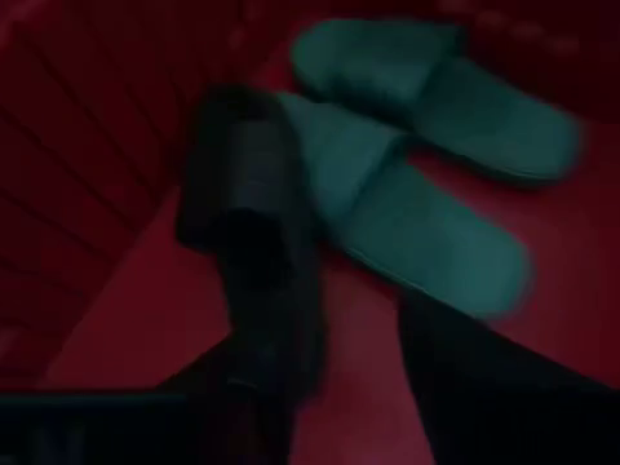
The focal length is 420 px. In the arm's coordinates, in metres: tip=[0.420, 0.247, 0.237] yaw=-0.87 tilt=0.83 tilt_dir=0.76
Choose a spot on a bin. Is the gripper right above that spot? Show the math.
Bin: pixel (56, 296)
Spot straight below the gripper: (346, 402)
Gap right in the image ≈ -0.209 m
Gap up in the image ≈ 0.067 m
Image right, in the arm's axes = (cos(yaw), sin(yaw)) = (cos(-0.87), sin(-0.87)) = (0.645, -0.764)
Image up, in the arm's axes = (-sin(yaw), cos(yaw)) = (0.764, 0.645)
Move = gap right × image right + gap up × image up = -0.209 × (0.645, -0.764) + 0.067 × (0.764, 0.645) = (-0.084, 0.203) m
Goal = tip + move = (0.420, 0.247) + (-0.084, 0.203) = (0.336, 0.450) m
Distance to move = √((-0.084)² + 0.203²) = 0.220 m
Lined up (within 0.02 m)? 0.220 ≥ 0.02, so no
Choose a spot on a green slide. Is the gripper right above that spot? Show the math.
Green slide: pixel (385, 66)
Spot straight below the gripper: (346, 402)
Gap right in the image ≈ 0.040 m
Gap up in the image ≈ 0.243 m
Image right, in the arm's axes = (cos(yaw), sin(yaw)) = (cos(-0.87), sin(-0.87)) = (0.645, -0.764)
Image up, in the arm's axes = (-sin(yaw), cos(yaw)) = (0.764, 0.645)
Move = gap right × image right + gap up × image up = 0.040 × (0.645, -0.764) + 0.243 × (0.764, 0.645) = (0.211, 0.126) m
Goal = tip + move = (0.420, 0.247) + (0.211, 0.126) = (0.631, 0.373) m
Distance to move = √(0.211² + 0.126²) = 0.246 m
Lined up (within 0.02 m)? 0.246 ≥ 0.02, so no
